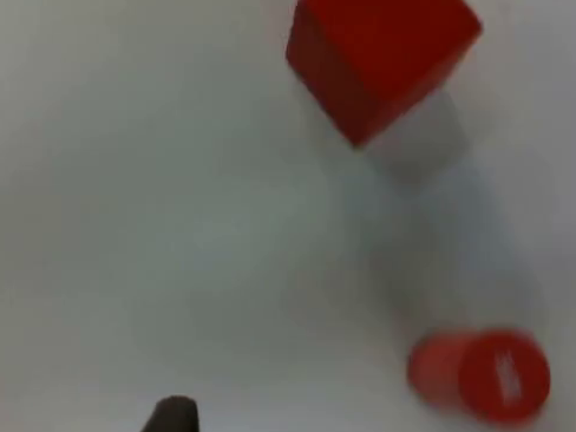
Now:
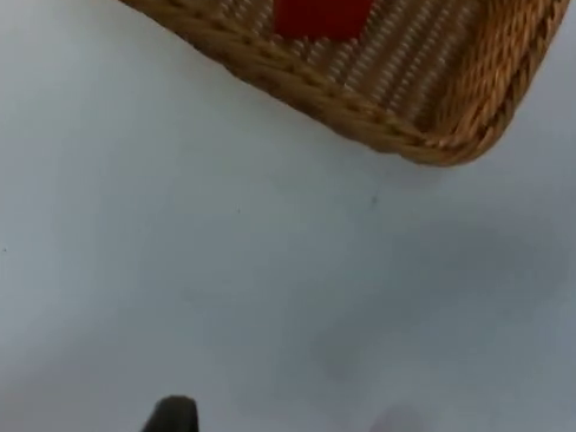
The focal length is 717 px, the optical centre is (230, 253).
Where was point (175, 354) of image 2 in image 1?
[170, 157]
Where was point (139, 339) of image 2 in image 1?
[120, 126]
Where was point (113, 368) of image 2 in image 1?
[77, 163]
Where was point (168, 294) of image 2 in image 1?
[170, 66]
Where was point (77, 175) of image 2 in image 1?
out of view
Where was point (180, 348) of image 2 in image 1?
[178, 149]
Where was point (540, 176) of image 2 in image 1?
out of view
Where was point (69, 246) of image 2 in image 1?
out of view
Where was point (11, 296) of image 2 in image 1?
out of view
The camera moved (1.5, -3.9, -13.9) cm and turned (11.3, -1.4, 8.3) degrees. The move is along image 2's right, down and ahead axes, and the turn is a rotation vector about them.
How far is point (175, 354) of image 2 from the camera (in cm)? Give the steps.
Match in image 1: (170, 157)
Lens distortion: small
With the camera's turn undone = (170, 157) rotated by (-11.3, 1.4, -8.3) degrees = (185, 307)
Shift in y = 307 - 354 = -47 px
Pixels from centre = 307 - 253 = 54 px
Depth = (focal length · move down - pixels from centre · move ahead) / shift = (717 · (-3.9) - 54 · (-13.9)) / (-47) = (-2796.3 - (-750.6)) / (-47) = -2045.7 / (-47) = 43.5 cm
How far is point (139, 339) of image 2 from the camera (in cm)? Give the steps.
Match in image 1: (120, 126)
Lens distortion: small
With the camera's turn undone = (120, 126) rotated by (-11.3, 1.4, -8.3) degrees = (132, 284)
Shift in y = 284 - 339 = -55 px
Pixels from centre = 284 - 253 = 31 px
Depth = (focal length · move down - pixels from centre · move ahead) / shift = (717 · (-3.9) - 31 · (-13.9)) / (-55) = (-2796.3 - (-430.9)) / (-55) = -2365.4 / (-55) = 43.0 cm
